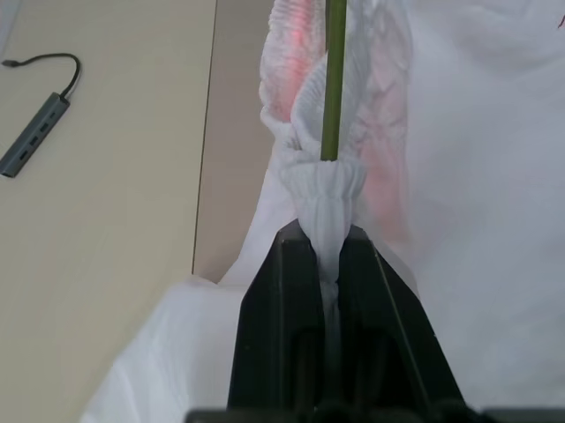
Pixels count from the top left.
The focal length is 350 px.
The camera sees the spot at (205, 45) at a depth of 14 in.
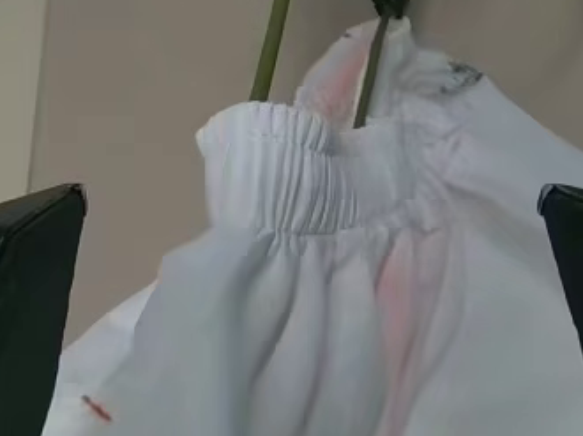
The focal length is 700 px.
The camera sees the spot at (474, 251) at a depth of 12 in.
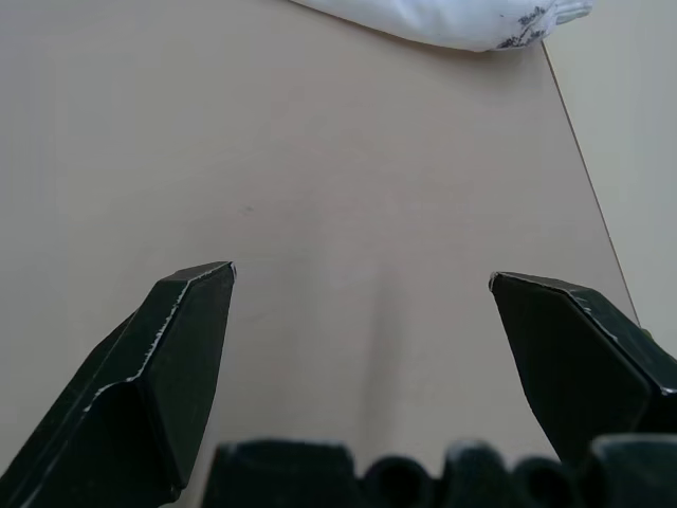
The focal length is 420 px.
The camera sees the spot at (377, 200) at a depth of 8 in.
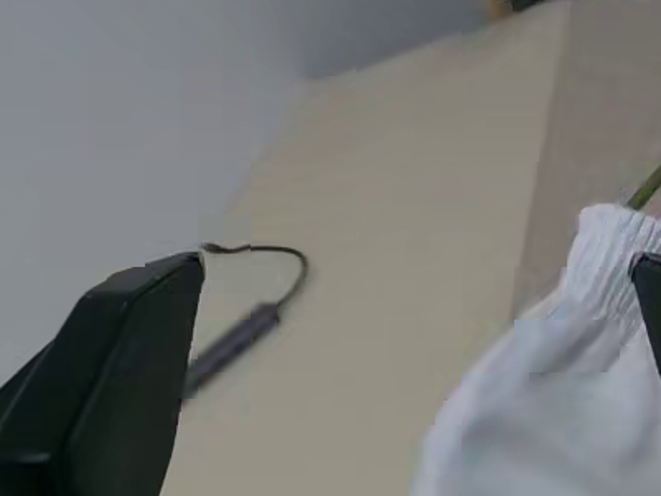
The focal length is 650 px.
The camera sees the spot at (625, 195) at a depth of 16 in.
